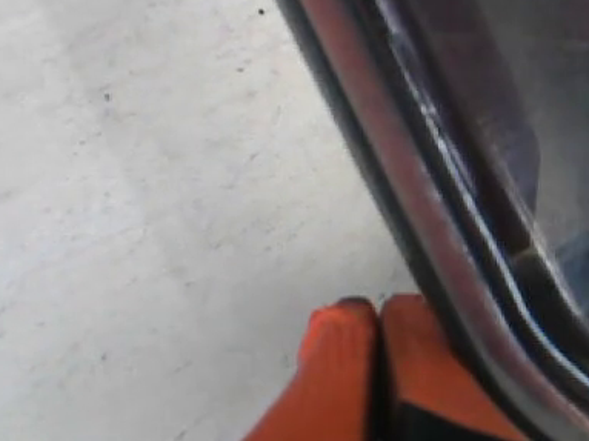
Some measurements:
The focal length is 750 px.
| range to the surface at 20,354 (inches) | 6.3 |
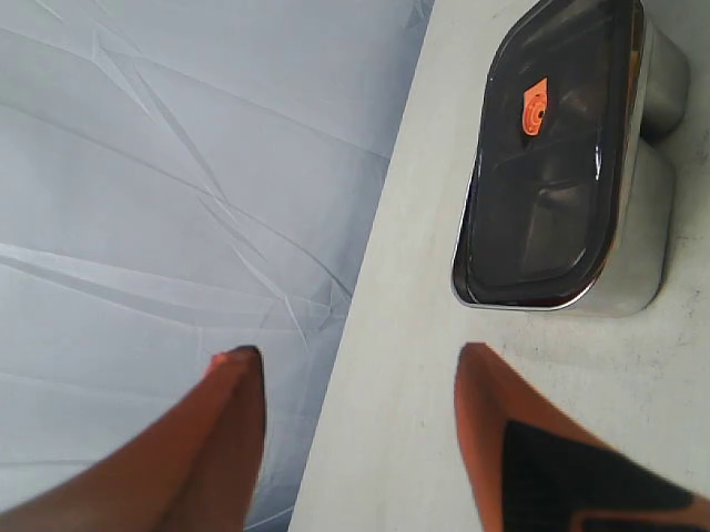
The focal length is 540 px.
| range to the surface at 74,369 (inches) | 24.0 |
